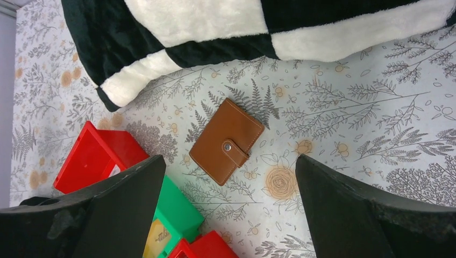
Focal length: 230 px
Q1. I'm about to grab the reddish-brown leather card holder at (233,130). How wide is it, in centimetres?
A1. Roughly 10.2 cm

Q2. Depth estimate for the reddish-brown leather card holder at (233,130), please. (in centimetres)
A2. Roughly 32.1 cm

